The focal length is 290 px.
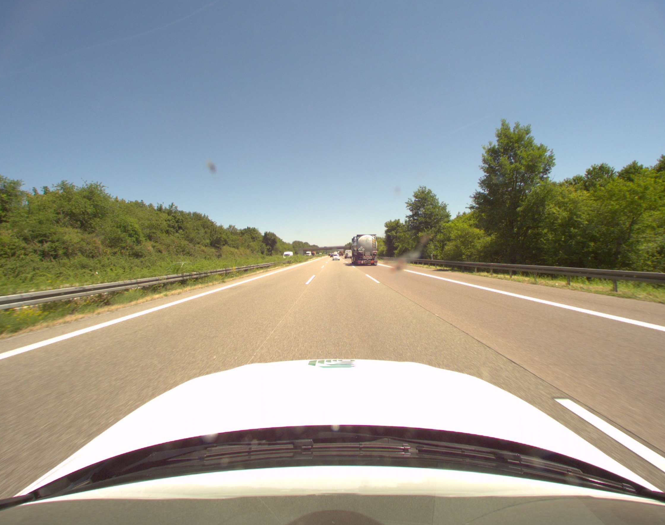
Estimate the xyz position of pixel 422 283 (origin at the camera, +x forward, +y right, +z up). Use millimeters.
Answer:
(14250, 4420, -991)

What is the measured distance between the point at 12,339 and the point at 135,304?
4.14 meters

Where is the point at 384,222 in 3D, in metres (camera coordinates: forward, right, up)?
(64.47, 11.73, 9.01)

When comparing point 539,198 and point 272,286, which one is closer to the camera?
point 272,286

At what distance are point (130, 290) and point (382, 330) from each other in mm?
9937

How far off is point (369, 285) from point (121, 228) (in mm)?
42020

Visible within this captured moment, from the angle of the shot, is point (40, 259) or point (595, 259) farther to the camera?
point (40, 259)

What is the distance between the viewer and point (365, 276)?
18.8 m

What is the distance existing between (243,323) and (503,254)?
23.9 metres

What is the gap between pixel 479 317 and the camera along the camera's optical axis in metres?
6.69

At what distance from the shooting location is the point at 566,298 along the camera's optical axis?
8944 millimetres

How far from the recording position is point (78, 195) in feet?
136

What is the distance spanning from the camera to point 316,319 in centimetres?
673

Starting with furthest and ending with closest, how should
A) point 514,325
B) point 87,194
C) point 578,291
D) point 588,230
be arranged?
point 87,194 → point 588,230 → point 578,291 → point 514,325

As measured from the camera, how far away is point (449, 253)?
33092 mm

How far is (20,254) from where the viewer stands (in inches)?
1097

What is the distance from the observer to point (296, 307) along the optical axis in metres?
8.26

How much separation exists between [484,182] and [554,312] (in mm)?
19293

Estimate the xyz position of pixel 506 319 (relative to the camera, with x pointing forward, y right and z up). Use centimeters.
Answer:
(635, 378, -122)

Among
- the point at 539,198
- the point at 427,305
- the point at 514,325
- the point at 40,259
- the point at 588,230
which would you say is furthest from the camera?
the point at 40,259

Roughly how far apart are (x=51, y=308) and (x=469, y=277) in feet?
58.6

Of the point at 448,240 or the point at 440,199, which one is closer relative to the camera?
the point at 448,240

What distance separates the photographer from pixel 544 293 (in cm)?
1006
